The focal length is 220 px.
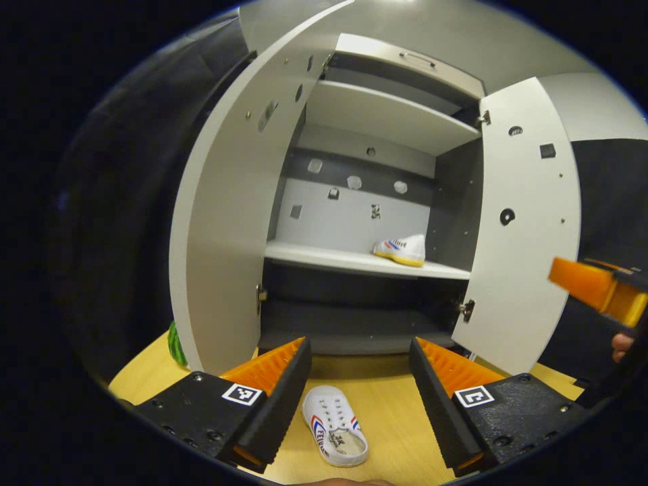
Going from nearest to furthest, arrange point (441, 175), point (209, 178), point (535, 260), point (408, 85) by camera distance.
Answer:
point (209, 178)
point (535, 260)
point (408, 85)
point (441, 175)

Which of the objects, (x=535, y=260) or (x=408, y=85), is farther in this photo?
(x=408, y=85)

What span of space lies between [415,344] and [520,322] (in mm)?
334

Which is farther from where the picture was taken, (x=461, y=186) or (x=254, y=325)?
(x=461, y=186)

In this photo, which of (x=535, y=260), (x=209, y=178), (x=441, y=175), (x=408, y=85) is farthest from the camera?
(x=441, y=175)

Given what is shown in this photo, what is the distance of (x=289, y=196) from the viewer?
2.220 ft

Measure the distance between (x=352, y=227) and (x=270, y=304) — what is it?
1.250 ft

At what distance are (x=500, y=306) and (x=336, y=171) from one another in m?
0.647

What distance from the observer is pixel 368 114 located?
0.498 meters

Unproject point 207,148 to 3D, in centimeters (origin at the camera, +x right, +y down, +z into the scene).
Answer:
(-8.1, -6.9, 11.6)

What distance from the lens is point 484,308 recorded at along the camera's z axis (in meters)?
0.357

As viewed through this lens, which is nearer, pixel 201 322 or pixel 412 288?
pixel 201 322

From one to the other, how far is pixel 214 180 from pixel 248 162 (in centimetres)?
7.1

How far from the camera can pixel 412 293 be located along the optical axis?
2.381 feet

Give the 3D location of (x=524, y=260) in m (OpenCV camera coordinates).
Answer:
(0.379, 0.039, 0.278)

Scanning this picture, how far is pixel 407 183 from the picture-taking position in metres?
0.715

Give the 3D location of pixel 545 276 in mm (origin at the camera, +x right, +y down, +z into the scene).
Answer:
(379, 68, 221)

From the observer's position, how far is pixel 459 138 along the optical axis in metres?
0.474

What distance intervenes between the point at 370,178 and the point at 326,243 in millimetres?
293

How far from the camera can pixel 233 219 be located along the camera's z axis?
0.209m

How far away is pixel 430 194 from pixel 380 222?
248 millimetres

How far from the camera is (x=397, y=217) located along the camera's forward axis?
722 mm

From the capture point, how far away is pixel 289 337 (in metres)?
0.447
